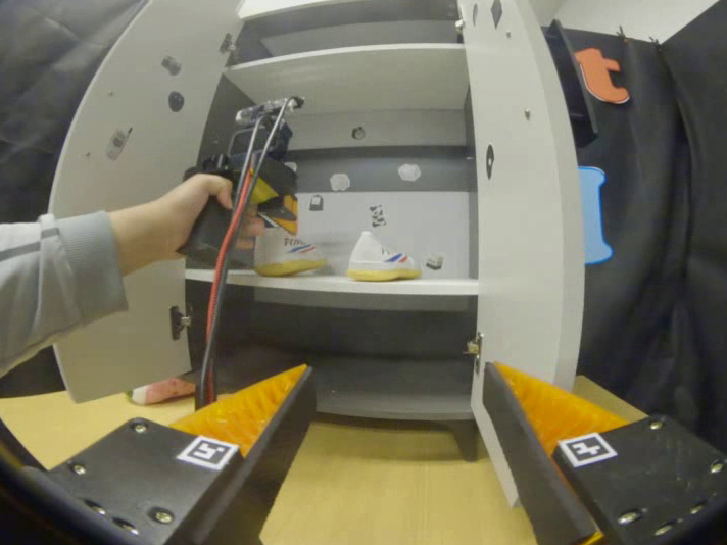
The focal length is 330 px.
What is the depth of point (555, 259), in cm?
17.8
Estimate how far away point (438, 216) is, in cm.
70.8
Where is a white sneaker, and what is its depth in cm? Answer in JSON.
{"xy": [286, 256], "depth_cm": 45.4}
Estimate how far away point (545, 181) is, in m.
0.19
